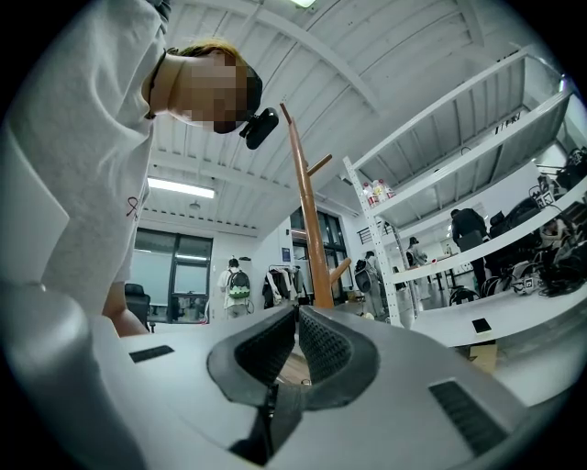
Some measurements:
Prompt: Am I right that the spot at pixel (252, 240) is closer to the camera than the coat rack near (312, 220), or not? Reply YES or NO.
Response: NO

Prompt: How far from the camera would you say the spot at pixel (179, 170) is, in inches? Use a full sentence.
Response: The depth of the spot at pixel (179, 170) is 68.3 inches.

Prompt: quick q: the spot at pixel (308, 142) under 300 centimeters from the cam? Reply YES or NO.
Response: YES

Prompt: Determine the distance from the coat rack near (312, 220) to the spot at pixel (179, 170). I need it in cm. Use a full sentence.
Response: The coat rack near (312, 220) and the spot at pixel (179, 170) sit about 261.2 centimeters from each other.

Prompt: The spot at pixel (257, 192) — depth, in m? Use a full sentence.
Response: The camera is separated from the spot at pixel (257, 192) by 2.525 meters.

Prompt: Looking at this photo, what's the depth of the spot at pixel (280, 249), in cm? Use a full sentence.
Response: The distance between the lens and the spot at pixel (280, 249) is 416.7 centimeters.

